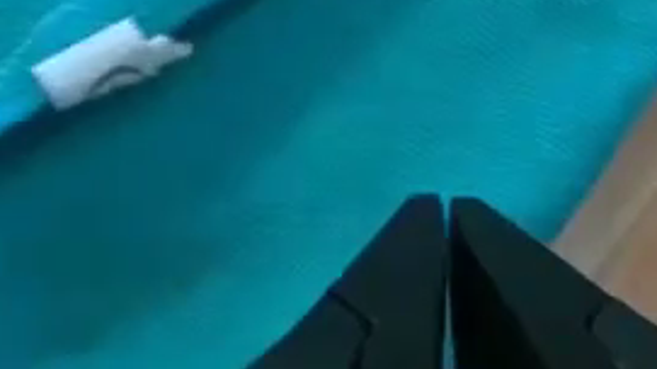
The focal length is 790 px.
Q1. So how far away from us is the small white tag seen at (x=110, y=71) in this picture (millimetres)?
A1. Looks like 160 mm.

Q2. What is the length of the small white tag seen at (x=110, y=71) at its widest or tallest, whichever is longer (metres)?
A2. close to 0.028 m

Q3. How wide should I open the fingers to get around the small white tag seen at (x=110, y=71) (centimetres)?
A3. Something like 1.2 cm.

